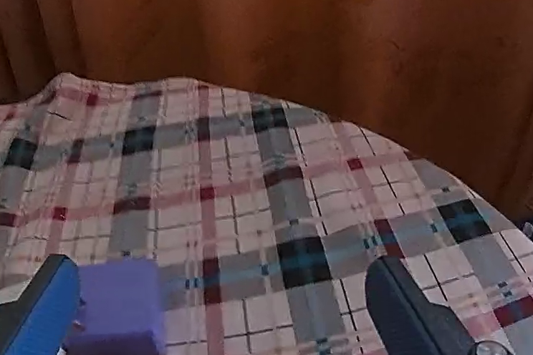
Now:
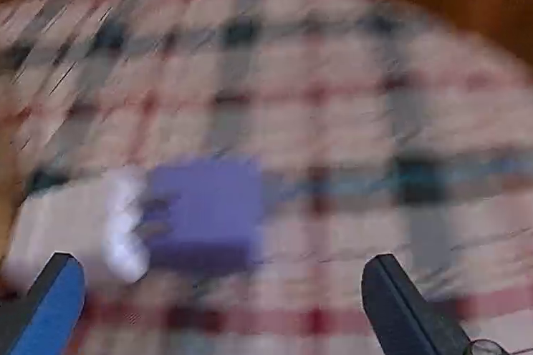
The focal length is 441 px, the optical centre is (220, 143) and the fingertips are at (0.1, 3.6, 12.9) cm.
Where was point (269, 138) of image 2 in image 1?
[169, 235]
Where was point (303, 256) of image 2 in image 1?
[203, 339]
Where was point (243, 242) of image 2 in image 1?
[151, 331]
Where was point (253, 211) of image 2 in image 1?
[158, 302]
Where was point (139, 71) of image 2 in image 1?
[49, 180]
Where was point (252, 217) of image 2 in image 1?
[157, 308]
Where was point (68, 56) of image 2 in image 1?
out of view
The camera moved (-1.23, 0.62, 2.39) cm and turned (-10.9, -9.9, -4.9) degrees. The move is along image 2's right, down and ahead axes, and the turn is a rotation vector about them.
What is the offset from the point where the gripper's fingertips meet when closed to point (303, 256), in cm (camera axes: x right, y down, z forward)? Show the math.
Same point in image 1: (203, 339)
Lens distortion: too large to triangulate
Depth by eye ≈ 14.9 cm
Right of the camera ≈ 2.9 cm
Down from the camera ≈ 4.0 cm
Offset = (right, down, depth) - fingertips = (2.9, 4.0, 14.9) - (0.1, 3.6, 12.9) = (2.8, 0.4, 2.0) cm
Between the fingers? no
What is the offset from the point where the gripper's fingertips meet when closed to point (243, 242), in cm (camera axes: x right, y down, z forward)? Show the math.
Same point in image 1: (151, 331)
Lens distortion: too large to triangulate
Depth by eye ≈ 13.8 cm
Right of the camera = (x - centre x) * depth / focal length = (243 - 220) * 13.8 / 441 = 0.7 cm
Down from the camera = (y - centre y) * depth / focal length = (242 - 143) * 13.8 / 441 = 3.1 cm
Offset = (right, down, depth) - fingertips = (0.7, 3.1, 13.8) - (0.1, 3.6, 12.9) = (0.6, -0.5, 0.9) cm
Between the fingers? maybe
